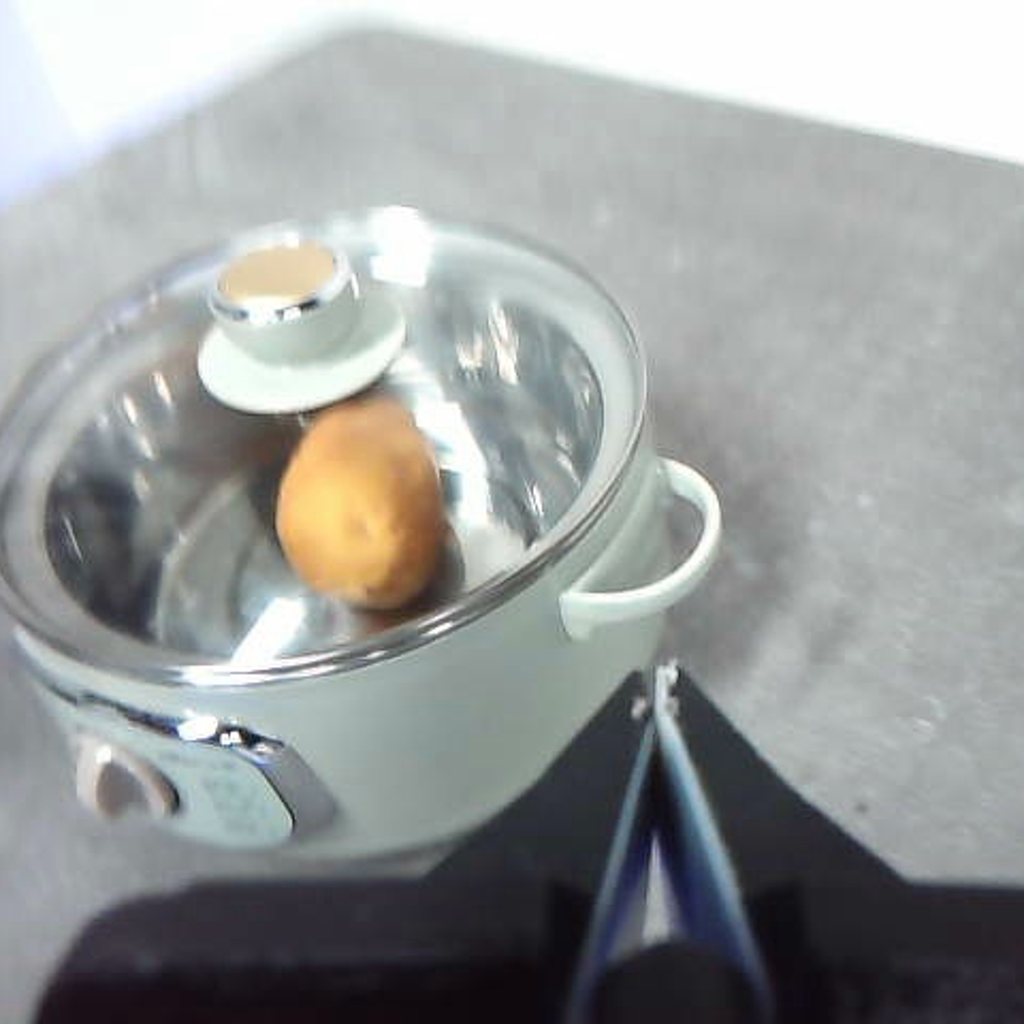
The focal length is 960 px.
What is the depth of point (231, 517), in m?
0.443
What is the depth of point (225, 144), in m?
0.806
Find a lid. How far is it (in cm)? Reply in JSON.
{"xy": [124, 491], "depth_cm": 38.9}
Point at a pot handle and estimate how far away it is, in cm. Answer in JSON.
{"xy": [585, 609], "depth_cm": 31.2}
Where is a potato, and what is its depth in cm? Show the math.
Position in the image: (363, 510)
Edges: (277, 522), (441, 491)
Apparent size = √((441 - 277)² + (522 - 491)²) = 167 px
Actual size ≈ 6.3 cm
Distance = focal length × actual size / apparent size = 960 × 6.3 / 167 = 36.2 cm
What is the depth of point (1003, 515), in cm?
48.1
